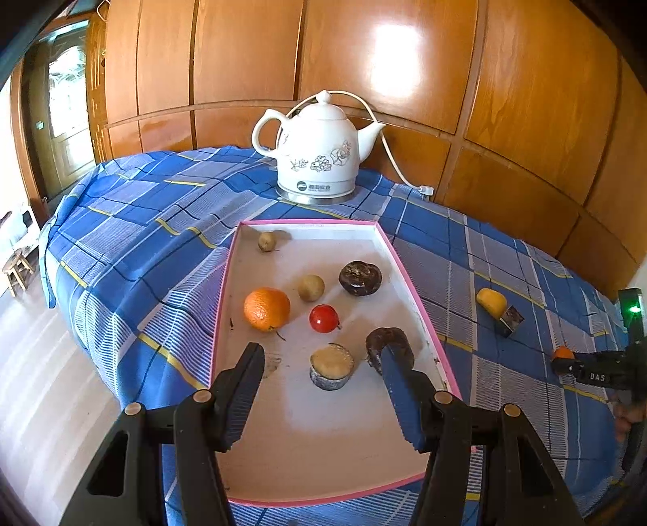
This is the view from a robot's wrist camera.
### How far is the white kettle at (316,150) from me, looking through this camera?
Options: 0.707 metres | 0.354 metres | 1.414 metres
0.354 metres

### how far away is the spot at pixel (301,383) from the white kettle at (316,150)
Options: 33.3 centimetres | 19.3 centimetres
33.3 centimetres

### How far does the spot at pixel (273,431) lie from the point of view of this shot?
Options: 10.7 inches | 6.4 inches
6.4 inches

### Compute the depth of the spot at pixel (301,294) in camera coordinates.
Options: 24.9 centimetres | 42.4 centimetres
24.9 centimetres

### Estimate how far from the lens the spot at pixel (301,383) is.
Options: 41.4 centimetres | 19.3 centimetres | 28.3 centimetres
19.3 centimetres

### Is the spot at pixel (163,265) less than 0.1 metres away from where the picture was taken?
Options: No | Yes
No

